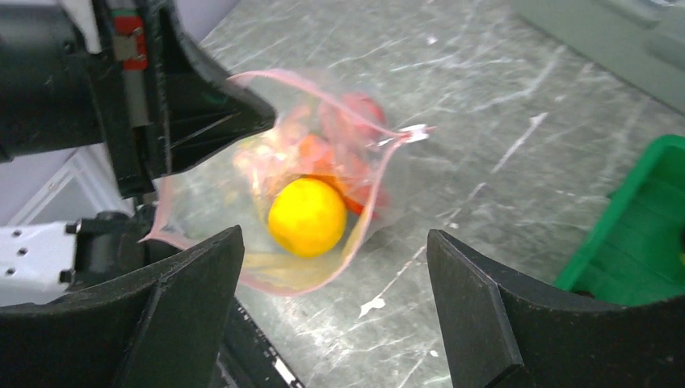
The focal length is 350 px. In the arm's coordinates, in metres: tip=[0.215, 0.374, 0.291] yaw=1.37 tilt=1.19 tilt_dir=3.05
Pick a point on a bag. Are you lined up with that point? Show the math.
Bag: pixel (305, 183)
Spot straight below the gripper: (412, 279)
Gap right in the image ≈ -0.085 m
Gap up in the image ≈ 0.086 m
Image right, in the arm's axes = (cos(yaw), sin(yaw)) = (cos(1.37), sin(1.37)) = (0.199, 0.980)
Image up, in the arm's axes = (-sin(yaw), cos(yaw)) = (-0.980, 0.199)
Move = gap right × image right + gap up × image up = -0.085 × (0.199, 0.980) + 0.086 × (-0.980, 0.199) = (-0.101, -0.066) m
New position = tip + move = (0.215, 0.374) + (-0.101, -0.066) = (0.114, 0.308) m
Distance to move = √((-0.101)² + (-0.066)²) = 0.121 m
Lined up (within 0.02 m)? 0.121 ≥ 0.02, so no
